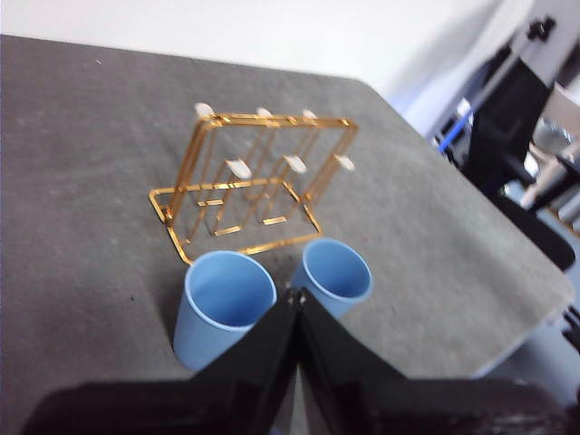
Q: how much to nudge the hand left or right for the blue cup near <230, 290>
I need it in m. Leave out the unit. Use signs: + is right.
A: -0.067
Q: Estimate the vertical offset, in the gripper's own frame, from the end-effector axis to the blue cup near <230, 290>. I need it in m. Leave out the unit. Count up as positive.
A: -0.143
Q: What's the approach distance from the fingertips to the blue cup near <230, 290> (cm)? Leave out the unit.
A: 25.0
